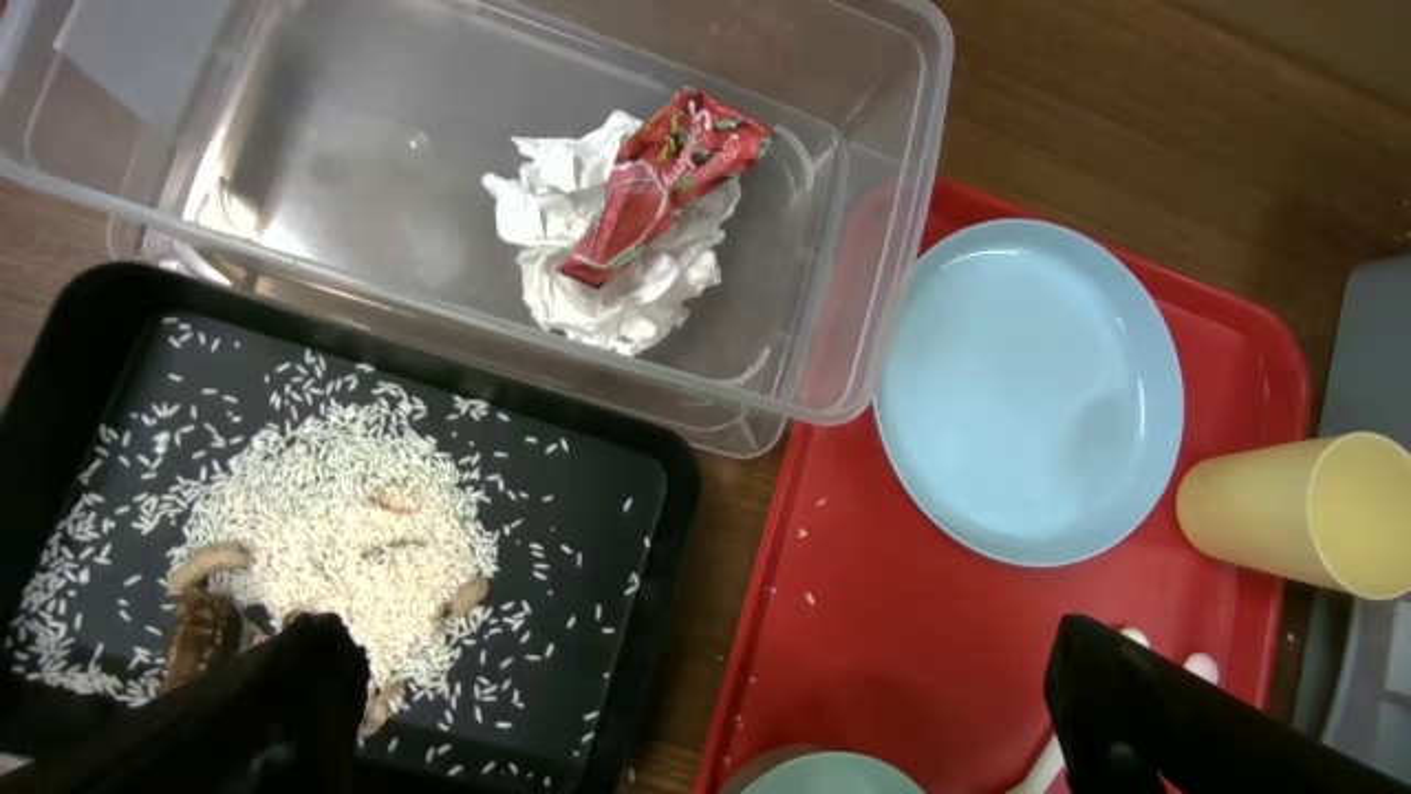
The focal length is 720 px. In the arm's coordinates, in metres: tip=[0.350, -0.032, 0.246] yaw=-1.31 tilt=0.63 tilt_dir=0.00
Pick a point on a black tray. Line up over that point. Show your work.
Black tray: at (618, 574)
Spot straight below the gripper: (604, 548)
Gap right in the image ≈ 0.007 m
Gap up in the image ≈ -0.012 m
Image right, in the arm's axes = (cos(yaw), sin(yaw)) = (cos(-1.31), sin(-1.31)) = (0.258, -0.966)
Image up, in the arm's axes = (-sin(yaw), cos(yaw)) = (0.966, 0.258)
Move = gap right × image right + gap up × image up = 0.007 × (0.258, -0.966) + (-0.012) × (0.966, 0.258) = (-0.010, -0.010) m
Target = tip + move = (0.350, -0.032) + (-0.010, -0.010) = (0.340, -0.042) m
Length of the move = √((-0.010)² + (-0.010)²) = 0.014 m
Lined up before the move (within 0.02 m)? 0.014 < 0.02, so yes
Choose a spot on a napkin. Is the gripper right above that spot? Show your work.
Napkin: at (616, 316)
Spot straight below the gripper: (604, 548)
Gap right in the image ≈ 0.000 m
Gap up in the image ≈ 0.100 m
Image right, in the arm's axes = (cos(yaw), sin(yaw)) = (cos(-1.31), sin(-1.31)) = (0.258, -0.966)
Image up, in the arm's axes = (-sin(yaw), cos(yaw)) = (0.966, 0.258)
Move = gap right × image right + gap up × image up = 0.000 × (0.258, -0.966) + 0.100 × (0.966, 0.258) = (0.097, 0.026) m
Target = tip + move = (0.350, -0.032) + (0.097, 0.026) = (0.447, -0.006) m
Length of the move = √(0.097² + 0.026²) = 0.100 m
Lined up (within 0.02 m)? 0.100 ≥ 0.02, so no
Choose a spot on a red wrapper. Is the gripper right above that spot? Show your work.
Red wrapper: at (673, 177)
Spot straight below the gripper: (604, 548)
Gap right in the image ≈ 0.025 m
Gap up in the image ≈ 0.170 m
Image right, in the arm's axes = (cos(yaw), sin(yaw)) = (cos(-1.31), sin(-1.31)) = (0.258, -0.966)
Image up, in the arm's axes = (-sin(yaw), cos(yaw)) = (0.966, 0.258)
Move = gap right × image right + gap up × image up = 0.025 × (0.258, -0.966) + 0.170 × (0.966, 0.258) = (0.171, 0.020) m
Target = tip + move = (0.350, -0.032) + (0.171, 0.020) = (0.521, -0.012) m
Length of the move = √(0.171² + 0.020²) = 0.172 m
Lined up (within 0.02 m)? 0.172 ≥ 0.02, so no
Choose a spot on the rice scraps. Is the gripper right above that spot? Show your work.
Rice scraps: at (331, 519)
Spot straight below the gripper: (604, 548)
Gap right in the image ≈ -0.121 m
Gap up in the image ≈ 0.013 m
Image right, in the arm's axes = (cos(yaw), sin(yaw)) = (cos(-1.31), sin(-1.31)) = (0.258, -0.966)
Image up, in the arm's axes = (-sin(yaw), cos(yaw)) = (0.966, 0.258)
Move = gap right × image right + gap up × image up = -0.121 × (0.258, -0.966) + 0.013 × (0.966, 0.258) = (-0.019, 0.120) m
Target = tip + move = (0.350, -0.032) + (-0.019, 0.120) = (0.331, 0.088) m
Length of the move = √((-0.019)² + 0.120²) = 0.121 m
Lined up (within 0.02 m)? 0.121 ≥ 0.02, so no
